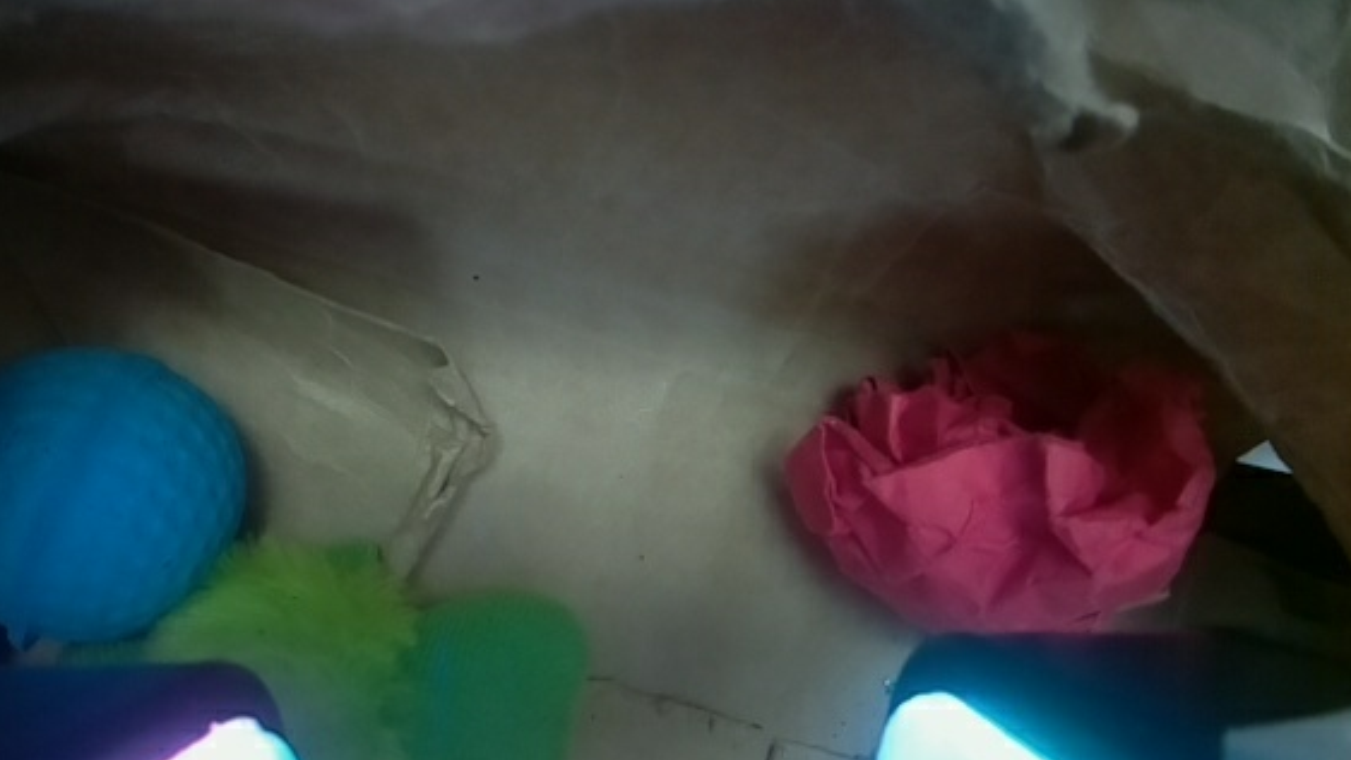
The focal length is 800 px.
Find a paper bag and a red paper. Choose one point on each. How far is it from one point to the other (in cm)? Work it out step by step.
Paper bag: pixel (626, 133), depth ≈ 11.4 cm
Red paper: pixel (1001, 489), depth ≈ 10.1 cm
Offset in the image plane ≈ 7.0 cm
Depth offset = 11.4 − 10.1 = 1.3 cm
Distance = √(offset in the image plane² + depth offset²) = √(7.0² + 1.3²) = 7.1 cm
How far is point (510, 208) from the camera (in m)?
0.129
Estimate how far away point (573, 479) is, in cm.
14.1
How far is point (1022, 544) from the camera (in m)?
0.102
